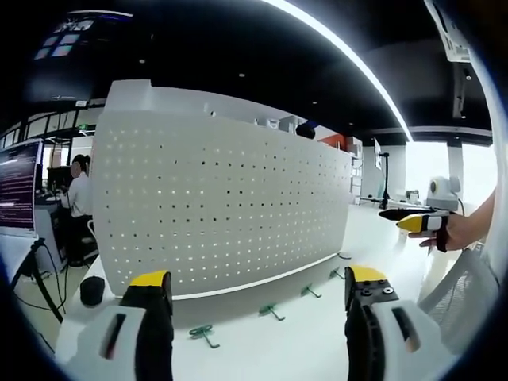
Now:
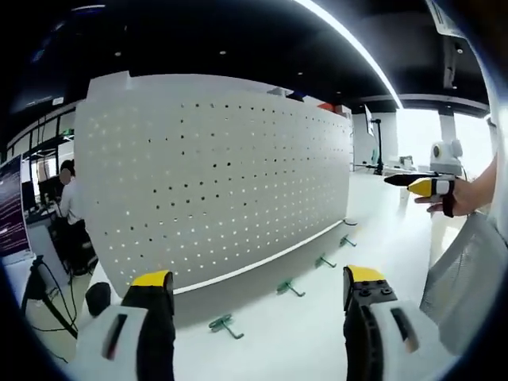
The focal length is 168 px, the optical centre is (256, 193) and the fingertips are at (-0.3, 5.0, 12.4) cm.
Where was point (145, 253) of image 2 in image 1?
[143, 259]
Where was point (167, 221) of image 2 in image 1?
[167, 235]
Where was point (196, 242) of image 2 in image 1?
[191, 257]
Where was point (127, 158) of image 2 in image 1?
[139, 173]
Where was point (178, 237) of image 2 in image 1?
[175, 251]
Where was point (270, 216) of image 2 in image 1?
[262, 243]
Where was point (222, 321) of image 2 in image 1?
[202, 331]
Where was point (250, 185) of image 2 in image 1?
[250, 213]
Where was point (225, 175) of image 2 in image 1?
[227, 202]
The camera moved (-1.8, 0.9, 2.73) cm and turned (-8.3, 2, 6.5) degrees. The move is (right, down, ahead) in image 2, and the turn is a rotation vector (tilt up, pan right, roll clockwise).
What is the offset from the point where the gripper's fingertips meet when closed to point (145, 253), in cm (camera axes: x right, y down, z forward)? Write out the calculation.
Same point in image 1: (143, 259)
Lens distortion: too large to triangulate
Depth by eye ≈ 22.4 cm
Right of the camera ≈ -18.6 cm
Down from the camera ≈ 10.0 cm
From the fingertips = (right, down, depth) - fingertips = (-18.6, 10.0, 22.4) - (-0.3, 5.0, 12.4) = (-18.3, 5.0, 10.0) cm
Would closing now pinch that exact spot? no
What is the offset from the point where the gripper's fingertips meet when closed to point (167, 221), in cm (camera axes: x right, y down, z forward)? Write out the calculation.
Same point in image 1: (167, 235)
Lens distortion: too large to triangulate
Depth by eye ≈ 24.1 cm
Right of the camera ≈ -14.3 cm
Down from the camera ≈ 4.5 cm
From the fingertips = (right, down, depth) - fingertips = (-14.3, 4.5, 24.1) - (-0.3, 5.0, 12.4) = (-14.0, -0.5, 11.7) cm
Would closing now pinch that exact spot? no
